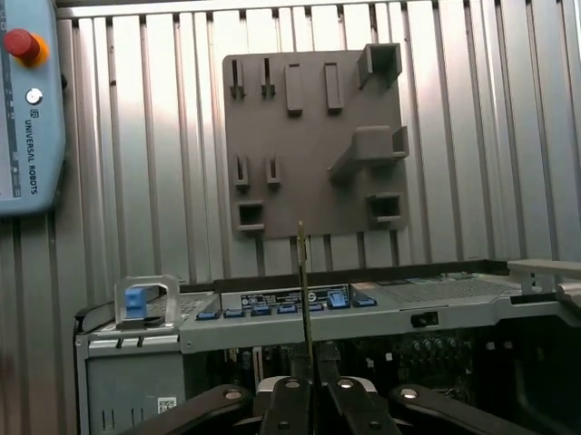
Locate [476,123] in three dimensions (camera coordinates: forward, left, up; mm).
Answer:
(437, -229, 122)

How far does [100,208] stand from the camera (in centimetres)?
41.4

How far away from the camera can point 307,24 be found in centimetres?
43.8

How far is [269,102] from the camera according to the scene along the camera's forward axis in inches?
16.56

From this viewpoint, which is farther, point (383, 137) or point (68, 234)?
point (68, 234)

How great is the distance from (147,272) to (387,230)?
28.3 centimetres

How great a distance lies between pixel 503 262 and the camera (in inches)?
14.98

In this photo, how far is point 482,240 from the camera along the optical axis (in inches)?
16.95

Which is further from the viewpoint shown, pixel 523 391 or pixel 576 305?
pixel 523 391

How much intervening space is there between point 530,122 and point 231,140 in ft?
1.207

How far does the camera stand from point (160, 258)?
0.414 meters

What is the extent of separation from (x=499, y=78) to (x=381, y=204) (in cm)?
22.7

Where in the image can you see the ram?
[301, 272]

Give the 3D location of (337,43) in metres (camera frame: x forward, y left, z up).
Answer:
(0.435, -0.059, 0.219)

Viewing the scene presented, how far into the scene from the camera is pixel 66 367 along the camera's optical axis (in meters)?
0.399

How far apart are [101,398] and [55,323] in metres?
0.205

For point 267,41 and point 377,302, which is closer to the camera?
point 377,302

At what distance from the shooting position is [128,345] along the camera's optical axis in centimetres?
24.6
